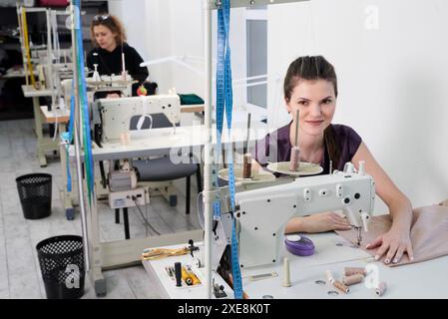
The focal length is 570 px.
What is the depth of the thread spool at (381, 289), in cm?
155.7
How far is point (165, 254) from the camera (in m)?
1.822
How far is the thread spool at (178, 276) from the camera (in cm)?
161.0
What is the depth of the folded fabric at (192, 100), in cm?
483.2
